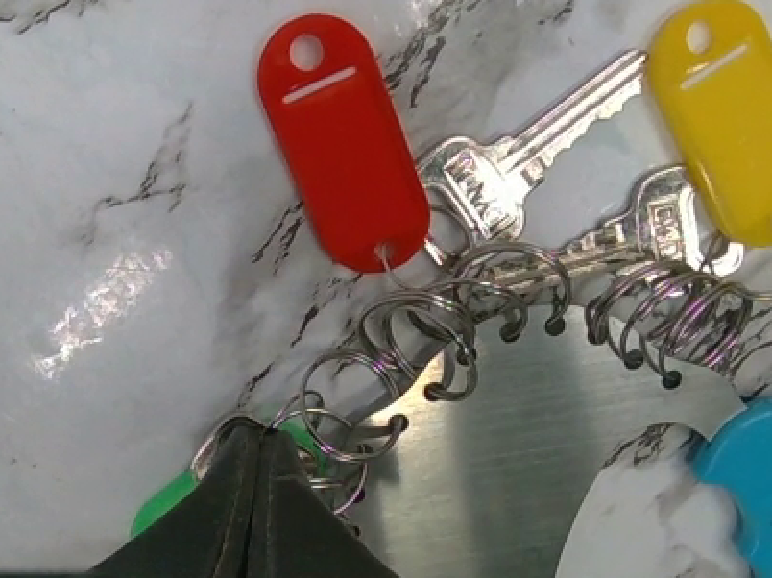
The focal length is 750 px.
Q1. What size is the red-headed key at pixel 325,100 along its longest edge?
A1. About 1.9 inches, I think.

Q2. Camera-to-yellow-orange key at pixel 719,83 range?
A2. It's 5.5 inches away.

Q3. I'm curious how wide the red-headed key at pixel 325,100 is.
A3. Just about 0.9 inches.

